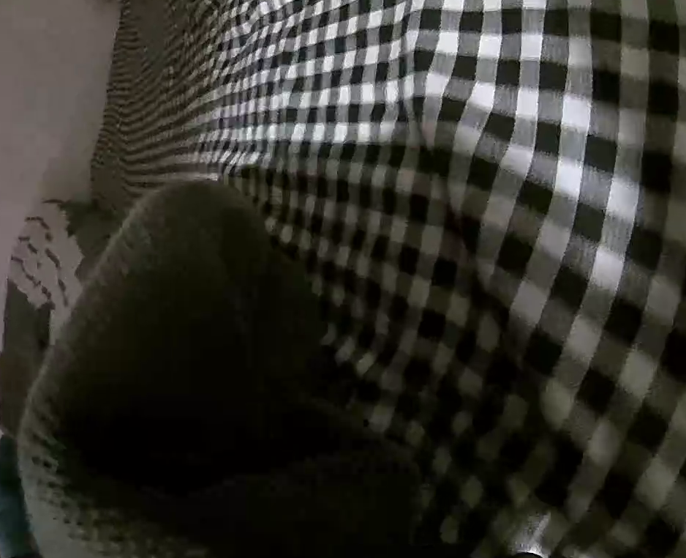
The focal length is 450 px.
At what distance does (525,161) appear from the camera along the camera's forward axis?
102 millimetres

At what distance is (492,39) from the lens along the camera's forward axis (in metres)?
0.10

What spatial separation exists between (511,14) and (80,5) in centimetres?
106.0

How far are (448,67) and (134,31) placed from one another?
0.70m

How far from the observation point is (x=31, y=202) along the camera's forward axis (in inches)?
33.21

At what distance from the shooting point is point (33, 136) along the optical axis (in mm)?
804

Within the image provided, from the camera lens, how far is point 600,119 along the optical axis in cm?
8.5

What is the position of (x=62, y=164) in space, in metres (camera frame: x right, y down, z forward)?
(-0.620, -0.287, 0.865)

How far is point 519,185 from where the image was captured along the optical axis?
0.10 metres

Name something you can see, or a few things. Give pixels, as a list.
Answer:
- black-and-white checked cloth [539,194]

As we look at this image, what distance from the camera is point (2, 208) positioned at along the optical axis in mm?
804

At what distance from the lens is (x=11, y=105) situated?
0.75 metres

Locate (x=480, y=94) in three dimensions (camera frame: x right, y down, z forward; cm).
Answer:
(3.8, -4.9, 11.0)
